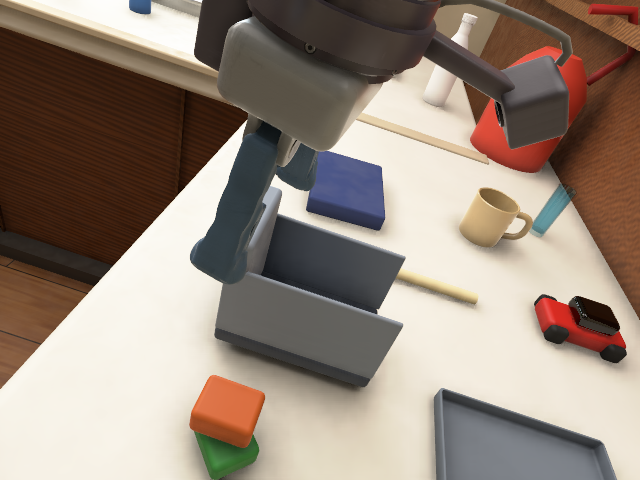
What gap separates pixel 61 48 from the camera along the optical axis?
115.2cm

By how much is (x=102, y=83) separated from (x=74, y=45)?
6.21 inches

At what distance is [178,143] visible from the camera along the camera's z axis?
4.071 ft

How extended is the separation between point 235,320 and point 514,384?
33.2 centimetres

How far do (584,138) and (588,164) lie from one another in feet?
0.293

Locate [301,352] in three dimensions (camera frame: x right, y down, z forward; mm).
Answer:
(-18, 107, 407)

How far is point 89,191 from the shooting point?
1422mm

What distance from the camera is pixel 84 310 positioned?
421 mm

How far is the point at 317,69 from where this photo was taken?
0.441ft

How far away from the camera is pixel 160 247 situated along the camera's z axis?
1.682 ft

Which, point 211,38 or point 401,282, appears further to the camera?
point 401,282

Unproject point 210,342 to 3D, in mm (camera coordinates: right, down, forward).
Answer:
(-110, 103, 430)

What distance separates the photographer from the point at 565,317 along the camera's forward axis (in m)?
0.573

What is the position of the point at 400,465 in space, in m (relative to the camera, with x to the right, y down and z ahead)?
(0.072, 0.202, 0.384)

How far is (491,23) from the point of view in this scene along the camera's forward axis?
224.5 centimetres

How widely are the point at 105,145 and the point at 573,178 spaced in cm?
128.7

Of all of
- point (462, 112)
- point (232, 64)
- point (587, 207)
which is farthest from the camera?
point (462, 112)

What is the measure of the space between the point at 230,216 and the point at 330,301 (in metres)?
0.207

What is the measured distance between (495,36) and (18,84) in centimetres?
200.2

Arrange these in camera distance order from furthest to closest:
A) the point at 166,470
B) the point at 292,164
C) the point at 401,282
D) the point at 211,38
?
the point at 401,282
the point at 166,470
the point at 292,164
the point at 211,38

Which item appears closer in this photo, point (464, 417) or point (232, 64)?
point (232, 64)

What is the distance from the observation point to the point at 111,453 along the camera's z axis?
0.330 metres
